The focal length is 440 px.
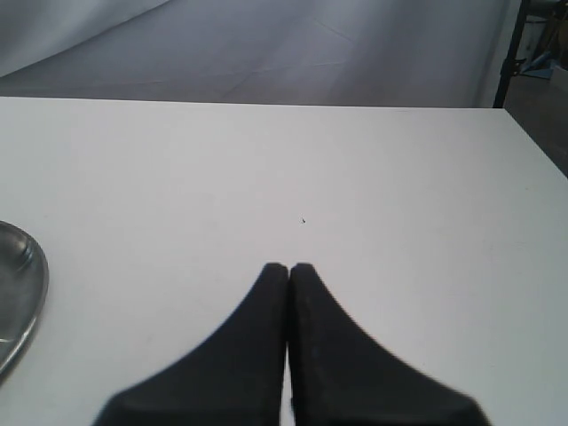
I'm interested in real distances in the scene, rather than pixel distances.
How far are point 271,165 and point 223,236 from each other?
0.437 ft

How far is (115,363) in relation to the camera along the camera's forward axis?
0.299m

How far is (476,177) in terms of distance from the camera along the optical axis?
19.68 inches

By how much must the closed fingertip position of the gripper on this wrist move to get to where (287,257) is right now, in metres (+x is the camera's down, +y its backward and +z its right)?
(0.020, -0.258, 0.003)

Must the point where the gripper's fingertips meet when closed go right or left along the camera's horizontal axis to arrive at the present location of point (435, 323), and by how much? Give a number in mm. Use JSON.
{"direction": "right", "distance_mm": 114}

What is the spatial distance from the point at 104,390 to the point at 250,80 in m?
0.739

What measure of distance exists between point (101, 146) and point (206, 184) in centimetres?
15.1

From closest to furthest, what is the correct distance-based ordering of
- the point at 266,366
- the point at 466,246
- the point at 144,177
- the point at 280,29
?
the point at 266,366 < the point at 466,246 < the point at 144,177 < the point at 280,29

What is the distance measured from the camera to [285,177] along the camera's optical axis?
490mm

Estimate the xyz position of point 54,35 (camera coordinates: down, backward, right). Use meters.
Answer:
(-0.321, -0.888, -0.459)

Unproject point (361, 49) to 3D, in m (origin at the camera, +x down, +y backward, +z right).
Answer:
(-0.284, -0.852, 0.153)

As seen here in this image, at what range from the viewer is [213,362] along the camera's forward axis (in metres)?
0.068

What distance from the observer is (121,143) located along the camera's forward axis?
53.7 cm

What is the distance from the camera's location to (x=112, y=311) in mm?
334

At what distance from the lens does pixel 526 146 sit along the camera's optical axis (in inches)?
22.03

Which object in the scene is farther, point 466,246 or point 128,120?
point 128,120

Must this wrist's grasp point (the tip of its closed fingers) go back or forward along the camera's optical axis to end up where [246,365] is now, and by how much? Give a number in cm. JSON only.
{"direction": "back", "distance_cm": 5.3}

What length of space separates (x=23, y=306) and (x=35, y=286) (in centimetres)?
1.8

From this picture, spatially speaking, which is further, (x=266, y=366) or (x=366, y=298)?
(x=366, y=298)

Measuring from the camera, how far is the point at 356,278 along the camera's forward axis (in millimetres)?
369

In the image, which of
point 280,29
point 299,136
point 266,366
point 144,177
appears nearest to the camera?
point 266,366

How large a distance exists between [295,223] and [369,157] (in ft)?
0.518

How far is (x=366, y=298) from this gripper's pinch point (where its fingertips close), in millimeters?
245

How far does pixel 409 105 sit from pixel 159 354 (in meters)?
0.760

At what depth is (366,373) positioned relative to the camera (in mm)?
65

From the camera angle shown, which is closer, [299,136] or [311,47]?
[299,136]

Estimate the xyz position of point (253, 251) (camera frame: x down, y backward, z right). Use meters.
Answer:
(0.050, -0.391, -0.026)
